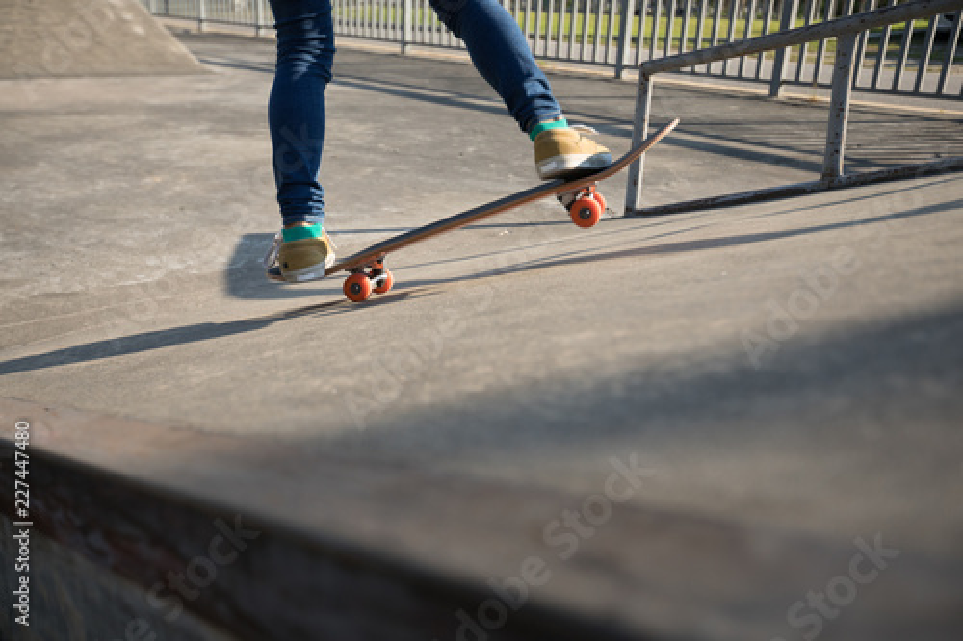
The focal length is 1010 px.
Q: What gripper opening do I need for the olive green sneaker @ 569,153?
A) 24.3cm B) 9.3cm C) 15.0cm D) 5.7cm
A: B
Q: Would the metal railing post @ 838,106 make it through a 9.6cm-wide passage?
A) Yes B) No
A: A
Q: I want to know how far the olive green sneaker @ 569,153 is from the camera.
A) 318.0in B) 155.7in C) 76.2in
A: C
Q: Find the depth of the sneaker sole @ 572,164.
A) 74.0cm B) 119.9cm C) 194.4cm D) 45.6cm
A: C
